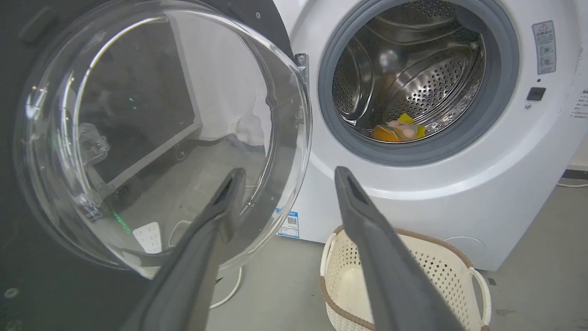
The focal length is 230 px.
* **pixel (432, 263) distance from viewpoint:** 54 cm.
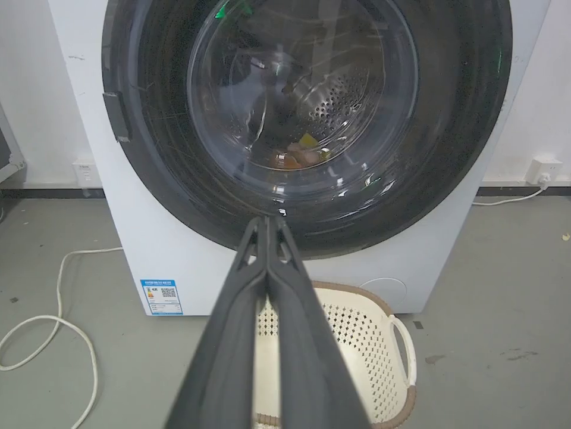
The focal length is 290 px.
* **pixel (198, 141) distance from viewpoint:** 42 cm.
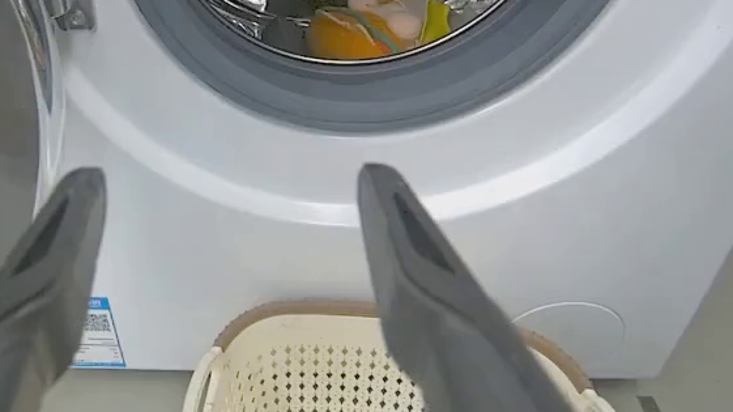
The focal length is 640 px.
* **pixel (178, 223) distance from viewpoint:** 52 cm.
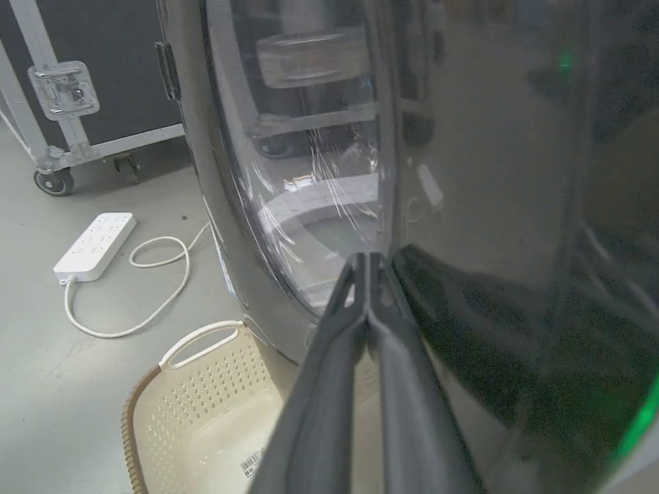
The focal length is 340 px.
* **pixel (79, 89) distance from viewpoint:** 88 cm.
